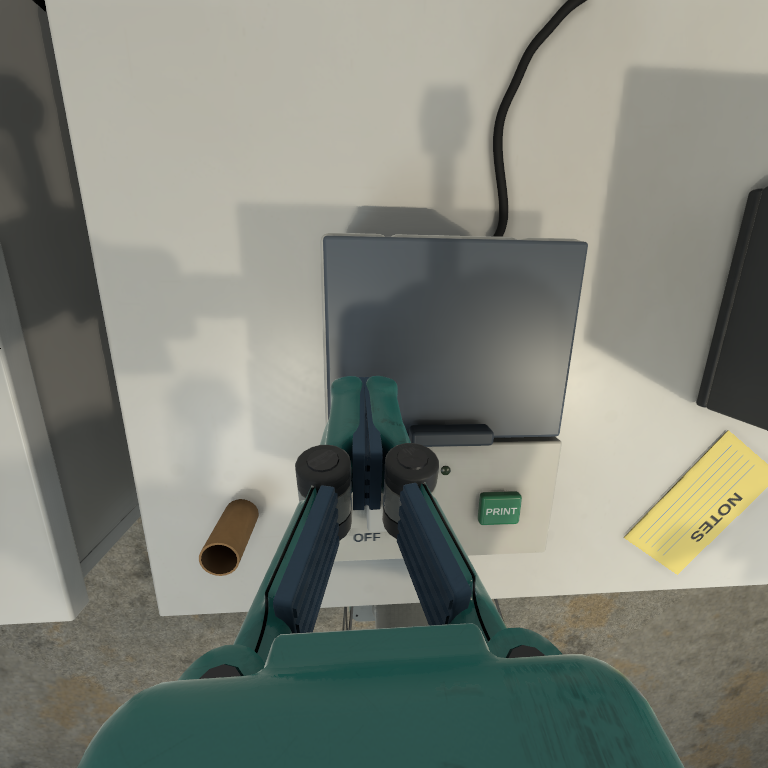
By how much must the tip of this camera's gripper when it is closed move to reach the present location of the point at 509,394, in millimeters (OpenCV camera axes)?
(70, -9, 48)

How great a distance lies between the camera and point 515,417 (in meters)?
0.187

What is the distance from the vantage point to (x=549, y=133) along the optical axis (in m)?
0.243

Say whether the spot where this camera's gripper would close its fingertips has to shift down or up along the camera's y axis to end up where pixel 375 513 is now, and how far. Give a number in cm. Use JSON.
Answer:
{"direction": "down", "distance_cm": 5.0}

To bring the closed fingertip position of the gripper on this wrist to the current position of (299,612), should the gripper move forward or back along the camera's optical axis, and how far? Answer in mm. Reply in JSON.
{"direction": "back", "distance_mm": 64}

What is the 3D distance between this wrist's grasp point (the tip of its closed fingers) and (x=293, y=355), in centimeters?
15.1

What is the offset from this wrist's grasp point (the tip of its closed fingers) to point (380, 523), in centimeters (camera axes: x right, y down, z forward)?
(0.5, 5.5, 4.8)

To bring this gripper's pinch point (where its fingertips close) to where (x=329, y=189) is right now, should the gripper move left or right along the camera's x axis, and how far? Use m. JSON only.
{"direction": "left", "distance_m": 0.029}

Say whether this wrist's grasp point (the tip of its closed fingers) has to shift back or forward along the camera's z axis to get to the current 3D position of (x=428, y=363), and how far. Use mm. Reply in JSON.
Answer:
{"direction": "forward", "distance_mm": 40}

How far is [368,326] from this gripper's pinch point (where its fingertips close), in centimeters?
5.3

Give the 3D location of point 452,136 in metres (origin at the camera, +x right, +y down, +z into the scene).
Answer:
(0.045, -0.161, 0.240)

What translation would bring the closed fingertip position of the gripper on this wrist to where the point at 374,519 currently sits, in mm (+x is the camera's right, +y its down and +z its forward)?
(2, 53, 47)

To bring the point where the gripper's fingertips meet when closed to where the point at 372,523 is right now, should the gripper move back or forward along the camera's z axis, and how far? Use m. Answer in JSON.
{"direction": "forward", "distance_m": 0.048}

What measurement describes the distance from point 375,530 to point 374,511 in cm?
1.1

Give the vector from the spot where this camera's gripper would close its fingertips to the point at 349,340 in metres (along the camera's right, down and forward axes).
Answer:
(-0.009, -0.034, 0.034)

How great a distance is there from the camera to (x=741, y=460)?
321mm

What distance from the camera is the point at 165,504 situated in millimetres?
294

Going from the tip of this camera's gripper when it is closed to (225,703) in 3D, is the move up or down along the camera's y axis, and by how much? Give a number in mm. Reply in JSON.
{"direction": "down", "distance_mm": 24}
